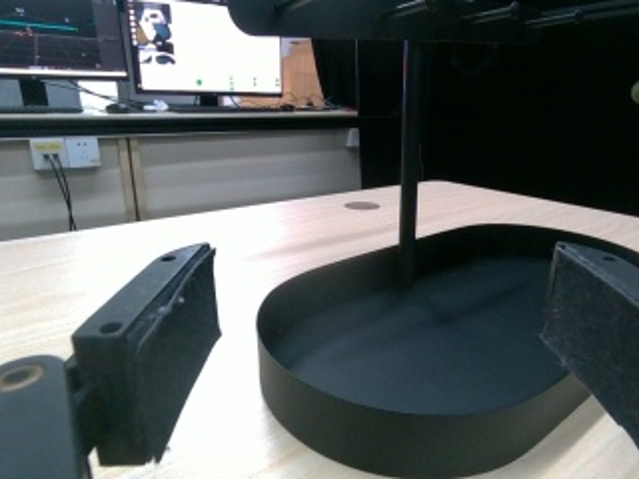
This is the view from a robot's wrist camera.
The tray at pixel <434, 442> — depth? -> Its depth is about 15.9 centimeters.
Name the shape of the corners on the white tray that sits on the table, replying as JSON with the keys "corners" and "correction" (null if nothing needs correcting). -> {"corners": "rounded", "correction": "The tray is black, not white."}
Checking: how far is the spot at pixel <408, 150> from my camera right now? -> It's roughly 29.5 centimeters from the lens.
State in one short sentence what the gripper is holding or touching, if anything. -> The gripper's jaws are open and aren't holding anything.
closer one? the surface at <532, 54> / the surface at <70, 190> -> That's the surface at <532, 54>.
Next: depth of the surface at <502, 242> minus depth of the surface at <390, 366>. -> By about 14.6 centimeters.
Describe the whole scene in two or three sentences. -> A black tray-like base with rounded corners and a thin upright pole stands on a light wood-grain table, with the dark jaws of a gripper on either side of the view. Part of a black structure with several thin rods hangs over the top of the view. In the background are two monitors on a desk, a wall outlet with cables plugged in, and a dark area on the right.
